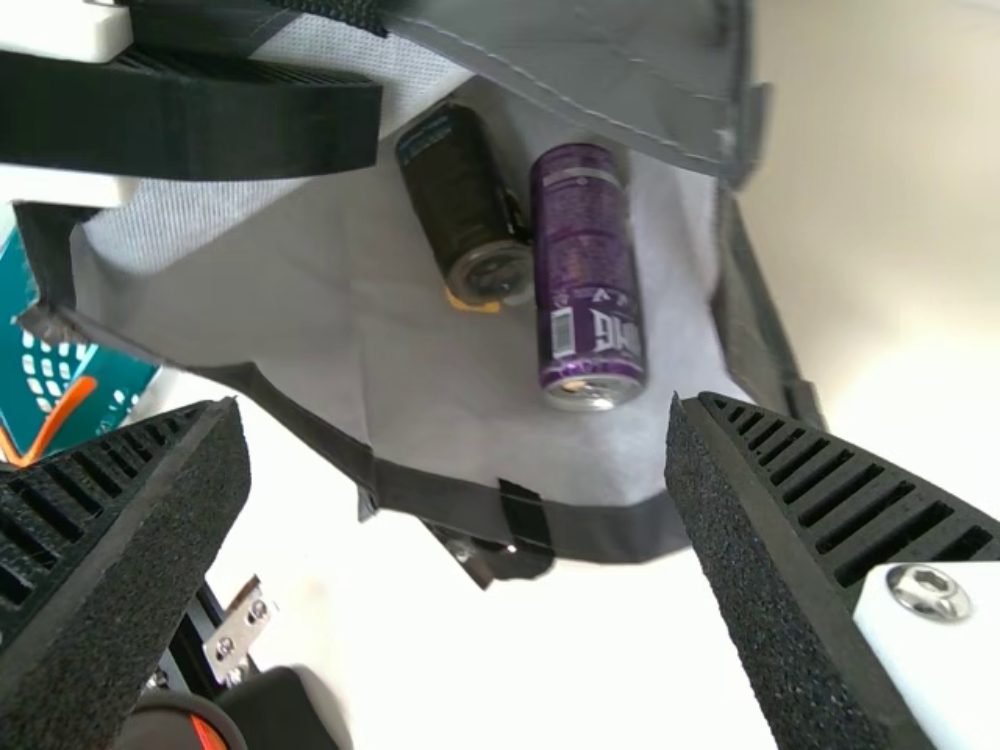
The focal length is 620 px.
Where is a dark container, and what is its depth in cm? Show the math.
Position in the image: (461, 202)
Edges: (421, 226), (505, 192)
Size in pixels = sqrt((505 - 421)**2 + (226 - 192)**2) = 91 px
Real size ~ 5.8 cm
Distance = focal length * real size / size in pixels = 620 * 5.8 / 91 = 39.5 cm
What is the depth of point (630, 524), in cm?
32.8
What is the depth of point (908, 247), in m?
0.322
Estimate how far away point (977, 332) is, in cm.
29.9
